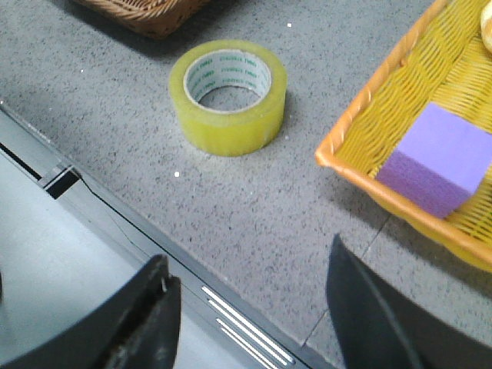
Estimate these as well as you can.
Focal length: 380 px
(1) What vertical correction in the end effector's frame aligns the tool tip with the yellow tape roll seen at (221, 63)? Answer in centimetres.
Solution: 4.2 centimetres up
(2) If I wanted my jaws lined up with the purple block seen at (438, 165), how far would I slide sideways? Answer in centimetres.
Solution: 13.3 centimetres to the right
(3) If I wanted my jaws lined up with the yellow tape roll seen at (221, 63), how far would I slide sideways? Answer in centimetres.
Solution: 2.8 centimetres to the left
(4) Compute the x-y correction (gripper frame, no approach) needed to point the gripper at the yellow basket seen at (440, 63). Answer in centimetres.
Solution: 19.4 centimetres to the right; 4.1 centimetres up
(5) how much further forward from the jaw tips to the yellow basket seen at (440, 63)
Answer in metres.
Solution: about 0.307 metres
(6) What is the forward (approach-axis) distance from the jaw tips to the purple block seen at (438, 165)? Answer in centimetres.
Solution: about 15.8 centimetres
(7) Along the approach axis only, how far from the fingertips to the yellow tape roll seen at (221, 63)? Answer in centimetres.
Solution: about 30.4 centimetres
